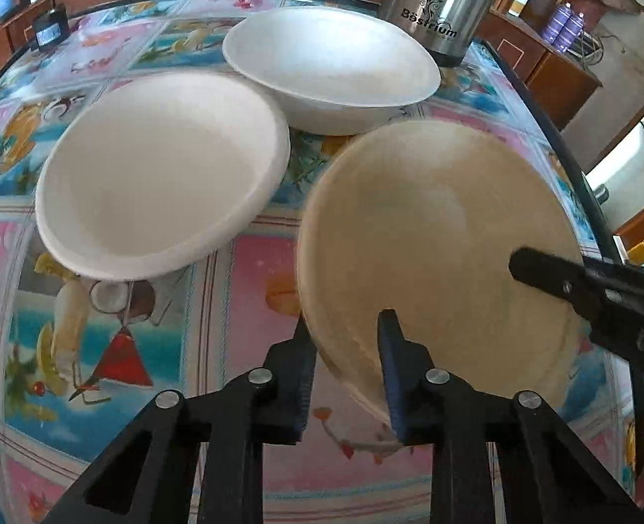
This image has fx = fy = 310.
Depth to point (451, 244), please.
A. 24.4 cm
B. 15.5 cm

B

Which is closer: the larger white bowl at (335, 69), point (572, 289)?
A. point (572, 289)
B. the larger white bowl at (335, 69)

A

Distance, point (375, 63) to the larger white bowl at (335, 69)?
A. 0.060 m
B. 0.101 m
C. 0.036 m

C

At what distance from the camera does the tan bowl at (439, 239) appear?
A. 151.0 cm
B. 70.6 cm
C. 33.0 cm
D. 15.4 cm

D

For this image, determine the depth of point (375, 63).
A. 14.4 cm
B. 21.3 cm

B

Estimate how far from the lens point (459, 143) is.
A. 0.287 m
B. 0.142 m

B

